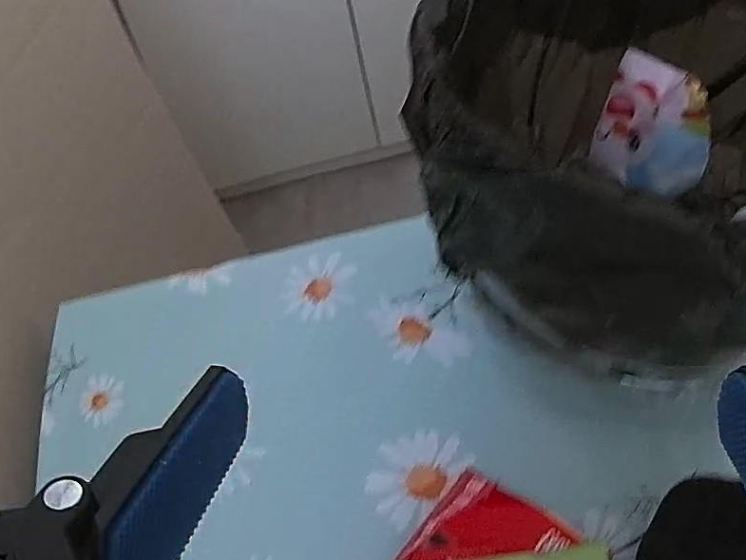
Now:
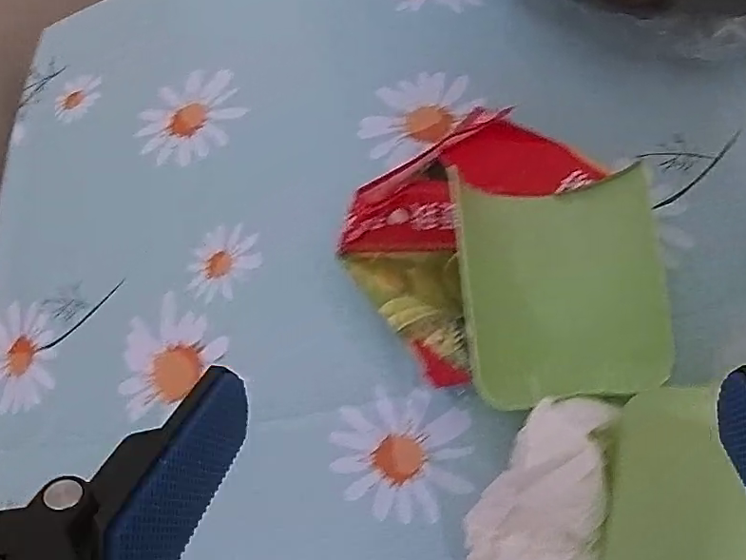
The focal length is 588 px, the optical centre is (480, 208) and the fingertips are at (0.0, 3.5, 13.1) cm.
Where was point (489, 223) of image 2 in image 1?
out of view
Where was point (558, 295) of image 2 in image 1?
out of view
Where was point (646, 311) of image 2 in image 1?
out of view
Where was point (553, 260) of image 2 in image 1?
out of view
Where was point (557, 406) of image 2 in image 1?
out of view
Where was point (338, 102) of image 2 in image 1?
[345, 453]
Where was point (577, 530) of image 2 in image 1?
out of view
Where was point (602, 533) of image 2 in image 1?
out of view
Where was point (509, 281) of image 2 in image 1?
out of view
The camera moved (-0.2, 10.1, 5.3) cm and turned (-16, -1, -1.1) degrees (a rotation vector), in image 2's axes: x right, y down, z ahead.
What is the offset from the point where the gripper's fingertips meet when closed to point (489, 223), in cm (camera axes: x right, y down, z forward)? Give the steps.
In image 1: out of view, so can't triangulate
Estimated depth ~ 21.8 cm
Right of the camera = (x - centre x) * depth / focal length = (489 - 480) * 21.8 / 588 = 0.3 cm
Down from the camera = (y - centre y) * depth / focal length = (223 - 208) * 21.8 / 588 = 0.6 cm
Offset = (right, down, depth) - fingertips = (0.3, 0.6, 21.8) - (0.0, 3.5, 13.1) = (0.3, -2.9, 8.7) cm
Would closing now pinch that exact spot? no
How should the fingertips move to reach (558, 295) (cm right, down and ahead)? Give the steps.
In image 1: out of view, so can't triangulate
Estimated depth ~ 20.7 cm
Right of the camera = (x - centre x) * depth / focal length = (558 - 480) * 20.7 / 588 = 2.7 cm
Down from the camera = (y - centre y) * depth / focal length = (295 - 208) * 20.7 / 588 = 3.1 cm
Offset = (right, down, depth) - fingertips = (2.7, 3.1, 20.7) - (0.0, 3.5, 13.1) = (2.7, -0.4, 7.6) cm
Would closing now pinch that exact spot? no
